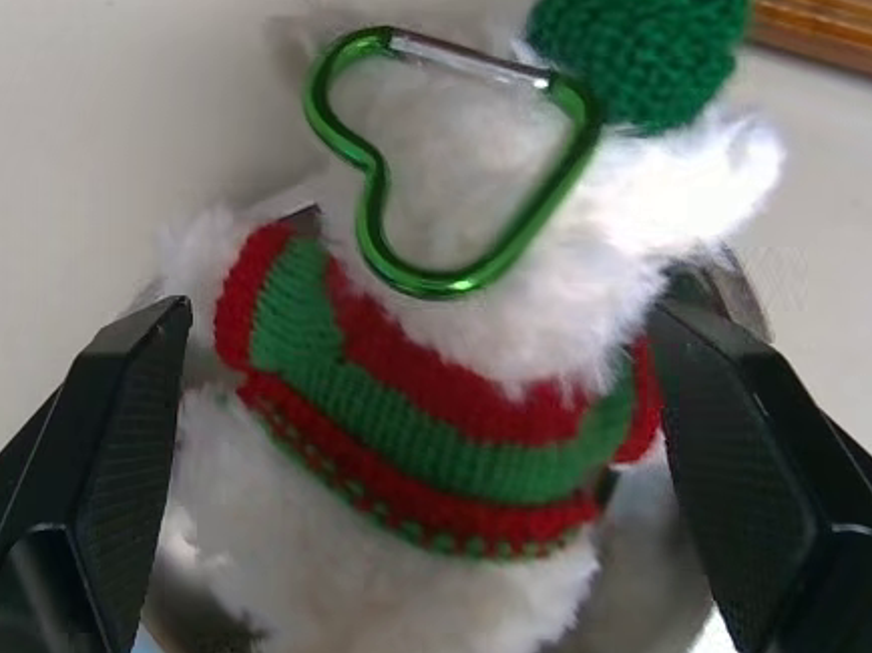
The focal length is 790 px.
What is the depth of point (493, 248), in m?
0.102
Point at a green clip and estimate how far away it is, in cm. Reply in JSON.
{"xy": [368, 43], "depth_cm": 12.1}
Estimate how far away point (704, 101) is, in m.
0.099
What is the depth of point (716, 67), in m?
0.098
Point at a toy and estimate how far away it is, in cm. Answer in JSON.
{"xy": [404, 439], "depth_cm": 11.7}
